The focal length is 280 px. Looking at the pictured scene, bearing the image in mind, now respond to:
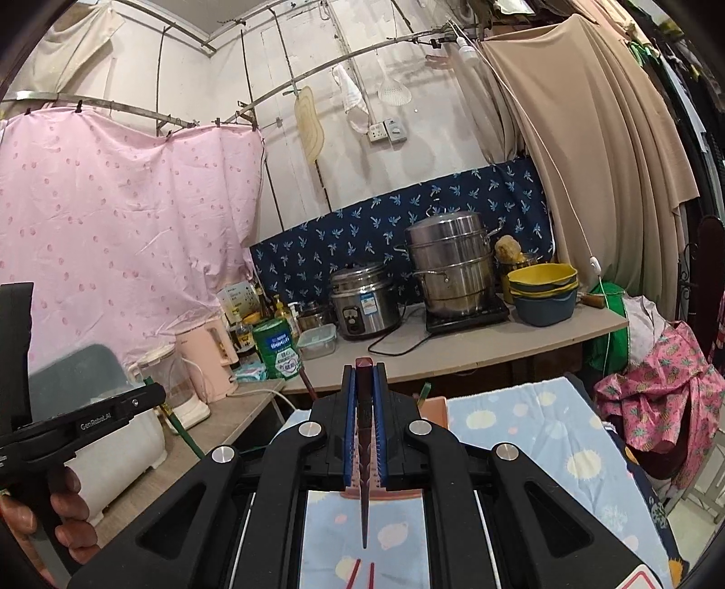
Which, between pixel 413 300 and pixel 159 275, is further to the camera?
pixel 413 300

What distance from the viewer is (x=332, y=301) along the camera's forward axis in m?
1.06

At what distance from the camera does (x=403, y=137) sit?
1147 millimetres

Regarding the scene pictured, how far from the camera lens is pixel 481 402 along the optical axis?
52.9cm

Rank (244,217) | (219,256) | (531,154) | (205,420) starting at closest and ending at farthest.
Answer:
1. (205,420)
2. (531,154)
3. (219,256)
4. (244,217)

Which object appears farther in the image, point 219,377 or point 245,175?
point 245,175

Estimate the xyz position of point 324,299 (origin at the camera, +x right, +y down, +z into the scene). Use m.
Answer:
(-0.199, -0.024, 1.387)

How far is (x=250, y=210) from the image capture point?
1.30 m

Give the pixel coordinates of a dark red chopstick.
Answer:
[363, 461]

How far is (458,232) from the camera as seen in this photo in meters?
0.79

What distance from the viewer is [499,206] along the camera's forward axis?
3.419 ft

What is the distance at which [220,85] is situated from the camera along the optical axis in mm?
1222

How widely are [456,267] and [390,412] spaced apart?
2.581 ft

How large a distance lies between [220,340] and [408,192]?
3.045 feet

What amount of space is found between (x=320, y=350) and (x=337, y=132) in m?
1.05

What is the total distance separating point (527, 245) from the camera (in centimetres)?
97.9

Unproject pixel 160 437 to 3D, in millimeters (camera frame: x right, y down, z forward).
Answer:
(-468, 305, 465)

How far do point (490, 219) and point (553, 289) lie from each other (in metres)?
0.55
